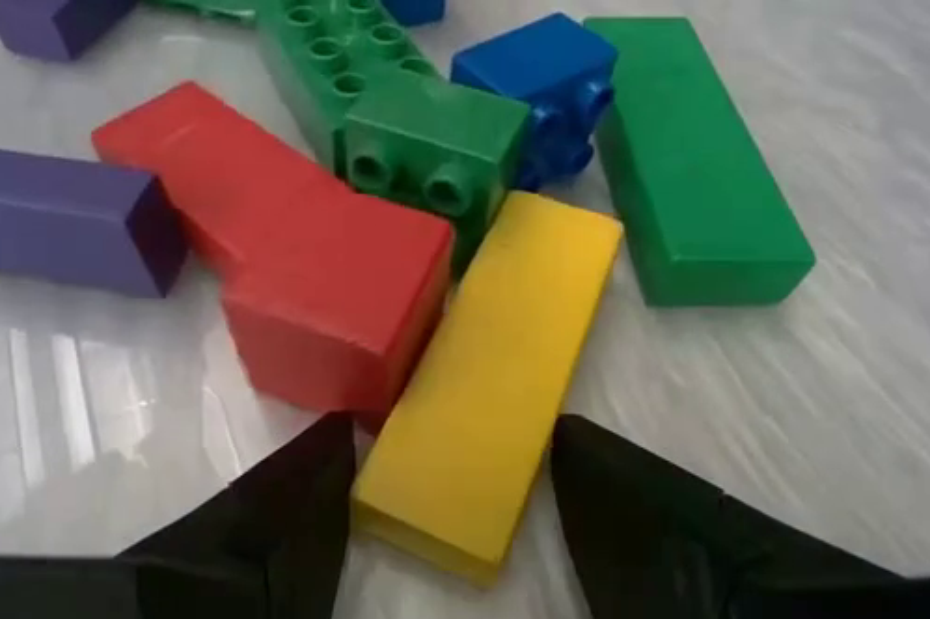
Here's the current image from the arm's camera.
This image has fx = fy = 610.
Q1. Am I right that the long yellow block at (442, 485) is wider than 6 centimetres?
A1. no

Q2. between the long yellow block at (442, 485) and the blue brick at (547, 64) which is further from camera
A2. the blue brick

